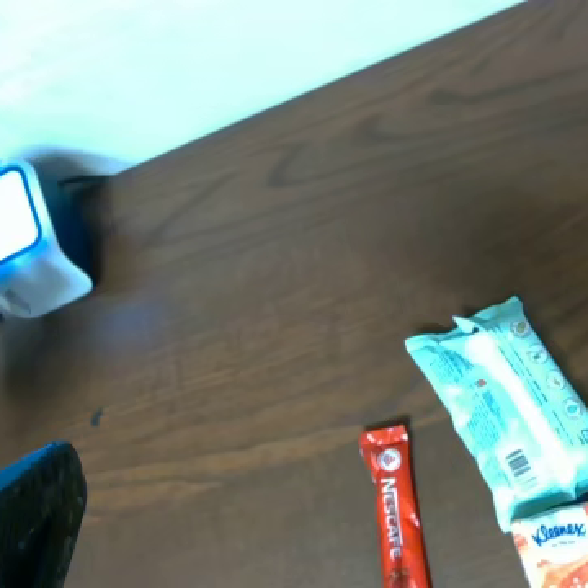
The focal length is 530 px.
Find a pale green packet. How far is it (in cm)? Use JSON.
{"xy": [546, 454], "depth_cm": 31.9}
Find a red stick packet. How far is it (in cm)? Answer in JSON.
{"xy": [386, 441], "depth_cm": 36.5}
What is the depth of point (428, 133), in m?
0.470
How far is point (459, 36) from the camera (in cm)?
50.7
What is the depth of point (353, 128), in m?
0.500
